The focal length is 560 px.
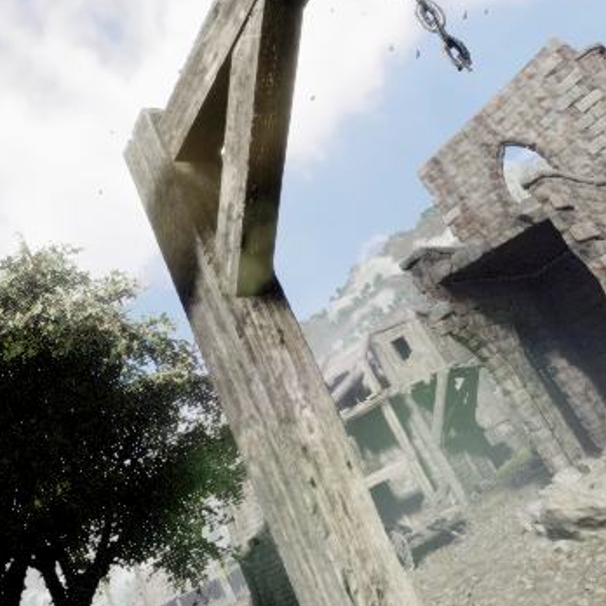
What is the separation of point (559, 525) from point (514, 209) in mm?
11337

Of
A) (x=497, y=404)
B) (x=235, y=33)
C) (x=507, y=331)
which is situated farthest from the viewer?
(x=497, y=404)

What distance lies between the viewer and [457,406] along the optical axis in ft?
82.6

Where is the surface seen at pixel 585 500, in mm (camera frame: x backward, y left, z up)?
(-9203, -4604, -3230)

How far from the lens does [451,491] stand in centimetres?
2294

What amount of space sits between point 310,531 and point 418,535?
51.5ft

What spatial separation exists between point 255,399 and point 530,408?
13.1m

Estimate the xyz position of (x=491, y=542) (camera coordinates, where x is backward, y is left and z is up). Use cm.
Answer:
(-1328, -446, -568)

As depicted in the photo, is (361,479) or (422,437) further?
(422,437)

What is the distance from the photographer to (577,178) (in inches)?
579

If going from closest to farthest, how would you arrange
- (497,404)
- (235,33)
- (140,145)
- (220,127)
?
(235,33) < (220,127) < (140,145) < (497,404)

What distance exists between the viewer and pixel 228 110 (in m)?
1.92

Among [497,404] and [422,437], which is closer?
[422,437]

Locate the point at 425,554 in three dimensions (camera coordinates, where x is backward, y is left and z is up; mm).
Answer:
(-16381, -3575, -7390)

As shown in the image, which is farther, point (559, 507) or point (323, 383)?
point (559, 507)

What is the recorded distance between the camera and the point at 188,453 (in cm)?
1092

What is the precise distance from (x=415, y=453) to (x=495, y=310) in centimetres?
870

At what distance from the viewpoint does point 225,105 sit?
2068mm

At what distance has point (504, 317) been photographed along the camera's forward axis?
15.3 m

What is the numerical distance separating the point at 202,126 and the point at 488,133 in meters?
18.6

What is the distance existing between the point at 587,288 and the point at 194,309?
1735cm

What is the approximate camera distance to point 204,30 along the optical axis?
194 cm

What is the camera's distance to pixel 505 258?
48.9 feet
